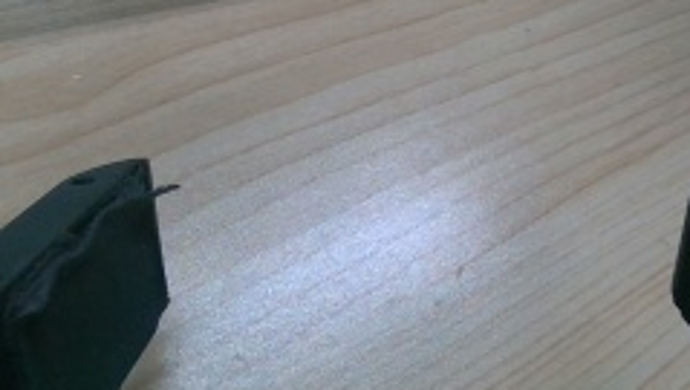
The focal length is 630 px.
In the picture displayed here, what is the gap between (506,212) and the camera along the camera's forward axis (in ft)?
0.47

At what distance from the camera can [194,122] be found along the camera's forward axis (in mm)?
140

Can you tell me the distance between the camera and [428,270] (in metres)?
0.13

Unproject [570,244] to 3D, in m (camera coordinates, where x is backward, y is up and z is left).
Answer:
(-0.143, -0.011, -0.052)

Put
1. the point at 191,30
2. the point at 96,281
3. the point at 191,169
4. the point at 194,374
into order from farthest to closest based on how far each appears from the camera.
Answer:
the point at 191,30 > the point at 191,169 > the point at 194,374 > the point at 96,281

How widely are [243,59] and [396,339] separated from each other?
7.6 cm

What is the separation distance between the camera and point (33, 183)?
12.5 cm

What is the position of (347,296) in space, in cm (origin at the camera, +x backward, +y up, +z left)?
(-12.5, -2.0, -0.1)

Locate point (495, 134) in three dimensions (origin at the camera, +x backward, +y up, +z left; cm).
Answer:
(-15.6, 1.5, -3.8)

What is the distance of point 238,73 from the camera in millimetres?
149

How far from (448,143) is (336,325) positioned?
5.5cm

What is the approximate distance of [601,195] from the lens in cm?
15.2

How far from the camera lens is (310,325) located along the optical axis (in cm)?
12.0

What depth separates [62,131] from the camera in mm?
132

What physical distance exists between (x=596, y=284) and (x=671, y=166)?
0.05m

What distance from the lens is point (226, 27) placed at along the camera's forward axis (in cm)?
15.6

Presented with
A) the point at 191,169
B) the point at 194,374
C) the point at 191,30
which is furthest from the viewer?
the point at 191,30

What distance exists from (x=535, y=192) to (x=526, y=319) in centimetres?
3.4

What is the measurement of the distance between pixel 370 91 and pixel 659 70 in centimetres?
9.4

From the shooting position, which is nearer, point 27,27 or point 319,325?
point 319,325

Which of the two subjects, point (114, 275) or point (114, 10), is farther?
point (114, 10)

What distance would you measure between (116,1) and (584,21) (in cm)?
13.3

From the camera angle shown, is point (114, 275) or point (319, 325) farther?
point (319, 325)
